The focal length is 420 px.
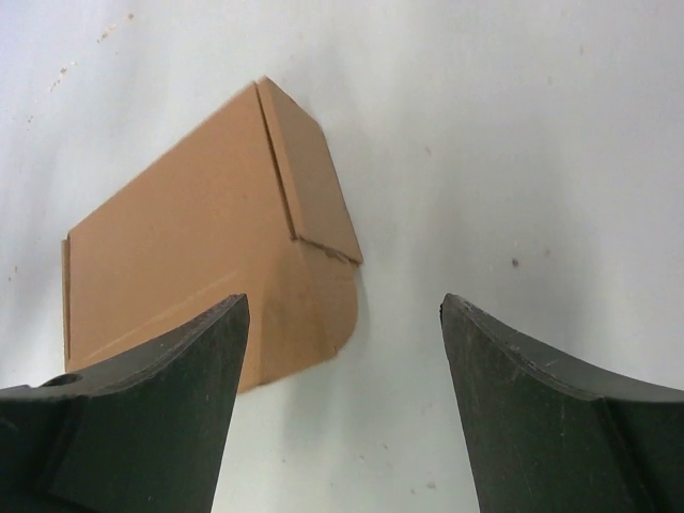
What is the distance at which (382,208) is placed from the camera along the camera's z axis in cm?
21.9

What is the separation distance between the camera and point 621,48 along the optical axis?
0.585 ft

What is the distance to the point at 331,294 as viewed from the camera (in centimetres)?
18.2

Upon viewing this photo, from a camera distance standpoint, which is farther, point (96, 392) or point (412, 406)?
point (412, 406)

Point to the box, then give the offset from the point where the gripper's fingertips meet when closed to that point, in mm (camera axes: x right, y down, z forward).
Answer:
[203,247], offset (-68, -21, 55)

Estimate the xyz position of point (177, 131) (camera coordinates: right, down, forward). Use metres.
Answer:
(-0.133, -0.098, 0.333)

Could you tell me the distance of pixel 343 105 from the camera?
0.822ft

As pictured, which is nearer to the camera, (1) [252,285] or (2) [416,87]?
(1) [252,285]

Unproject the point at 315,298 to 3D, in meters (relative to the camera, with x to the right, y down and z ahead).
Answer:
(-0.012, 0.017, 0.168)

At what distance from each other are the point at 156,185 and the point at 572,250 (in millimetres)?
214

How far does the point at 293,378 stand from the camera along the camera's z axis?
227 millimetres

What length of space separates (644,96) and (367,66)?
0.470ft

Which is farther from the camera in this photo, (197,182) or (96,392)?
(197,182)

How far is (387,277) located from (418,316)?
26 millimetres

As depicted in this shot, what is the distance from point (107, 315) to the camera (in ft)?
0.77

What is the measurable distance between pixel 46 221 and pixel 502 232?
1.419 ft

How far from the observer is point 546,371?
8.1 cm

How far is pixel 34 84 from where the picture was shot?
49.8 centimetres
